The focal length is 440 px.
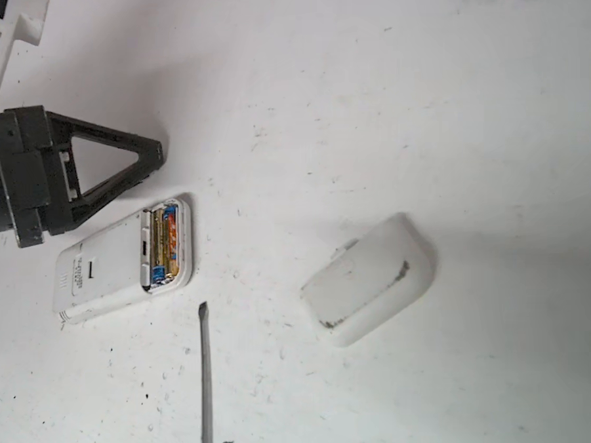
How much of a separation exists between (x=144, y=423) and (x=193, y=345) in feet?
0.18

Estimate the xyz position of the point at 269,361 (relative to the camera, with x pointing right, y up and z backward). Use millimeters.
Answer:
(-14, -64, -212)

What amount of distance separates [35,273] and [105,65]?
0.606 ft

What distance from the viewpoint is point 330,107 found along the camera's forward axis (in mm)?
236

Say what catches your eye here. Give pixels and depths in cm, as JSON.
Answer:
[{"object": "batteries", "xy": [167, 240], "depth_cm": 25.7}, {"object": "screwdriver", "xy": [206, 386], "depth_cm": 19.9}]

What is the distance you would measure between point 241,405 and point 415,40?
18.0 cm

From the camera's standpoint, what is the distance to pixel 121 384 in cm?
25.9

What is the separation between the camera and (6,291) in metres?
0.37

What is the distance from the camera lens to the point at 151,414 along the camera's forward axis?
239mm

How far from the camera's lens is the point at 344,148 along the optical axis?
0.23 metres

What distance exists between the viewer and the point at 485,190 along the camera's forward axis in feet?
0.61

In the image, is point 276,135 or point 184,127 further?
point 184,127

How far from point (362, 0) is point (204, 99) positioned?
108 millimetres

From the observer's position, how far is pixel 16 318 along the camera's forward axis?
35.1 centimetres

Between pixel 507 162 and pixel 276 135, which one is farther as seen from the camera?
pixel 276 135

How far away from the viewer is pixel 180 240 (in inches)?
10.00

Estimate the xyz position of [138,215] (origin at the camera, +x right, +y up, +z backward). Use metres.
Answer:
(-0.102, 0.004, -0.273)

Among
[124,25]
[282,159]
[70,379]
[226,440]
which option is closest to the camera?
[226,440]
